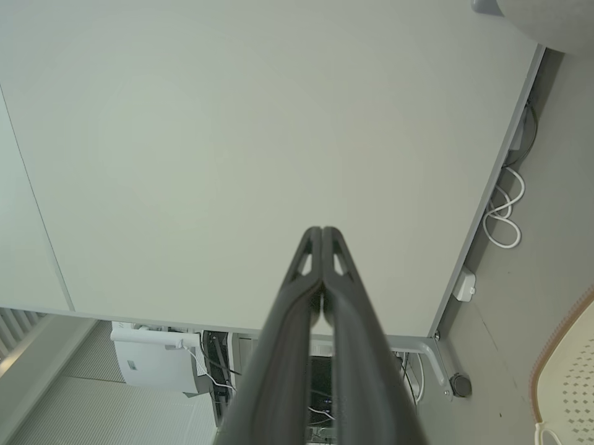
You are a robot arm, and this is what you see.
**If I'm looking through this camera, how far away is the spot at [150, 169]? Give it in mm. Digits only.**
755

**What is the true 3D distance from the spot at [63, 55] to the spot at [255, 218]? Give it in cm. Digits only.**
52.7

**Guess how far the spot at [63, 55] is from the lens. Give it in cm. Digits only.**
63.9

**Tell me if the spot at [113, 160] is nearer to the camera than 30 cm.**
No.

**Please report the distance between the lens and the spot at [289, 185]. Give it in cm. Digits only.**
75.0

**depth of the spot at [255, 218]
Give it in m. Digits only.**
0.802

